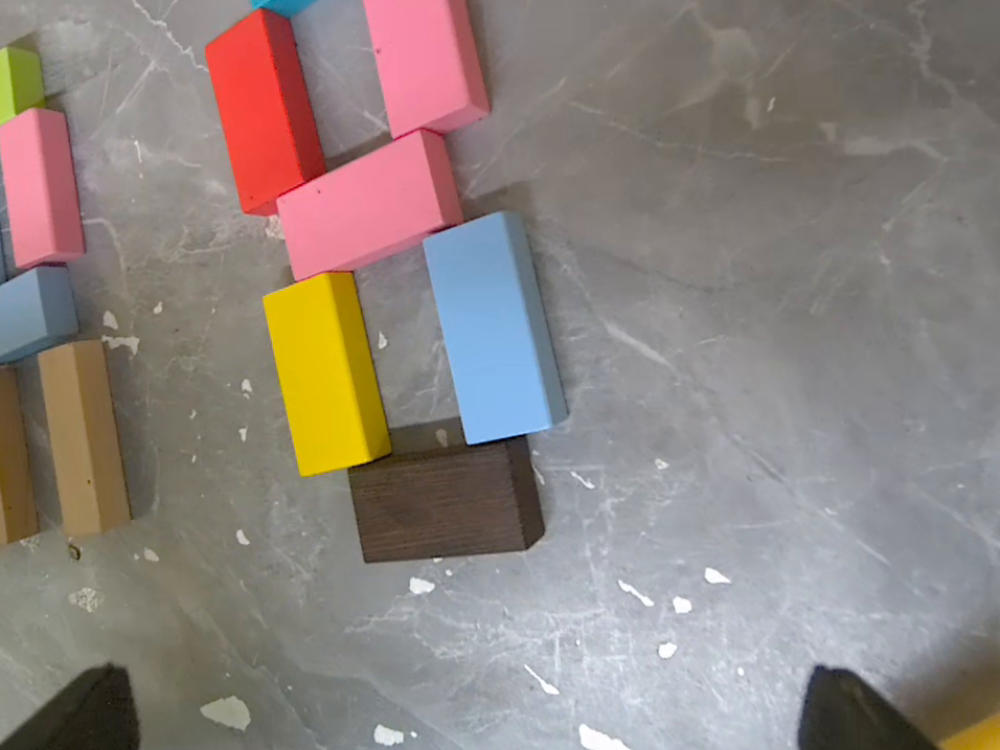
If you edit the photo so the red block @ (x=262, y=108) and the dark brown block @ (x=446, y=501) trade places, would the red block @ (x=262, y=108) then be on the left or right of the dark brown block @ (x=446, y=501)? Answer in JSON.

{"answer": "right"}

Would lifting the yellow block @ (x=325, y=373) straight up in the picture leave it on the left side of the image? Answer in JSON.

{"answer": "yes"}

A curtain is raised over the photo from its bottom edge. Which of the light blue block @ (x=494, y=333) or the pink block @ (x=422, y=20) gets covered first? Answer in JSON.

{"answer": "the light blue block"}

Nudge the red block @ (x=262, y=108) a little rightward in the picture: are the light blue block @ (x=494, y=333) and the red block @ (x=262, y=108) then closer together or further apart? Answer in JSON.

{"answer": "closer together"}

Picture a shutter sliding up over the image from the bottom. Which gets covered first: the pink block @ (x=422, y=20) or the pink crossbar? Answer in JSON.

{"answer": "the pink crossbar"}

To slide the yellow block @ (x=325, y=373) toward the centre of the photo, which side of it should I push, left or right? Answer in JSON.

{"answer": "left"}

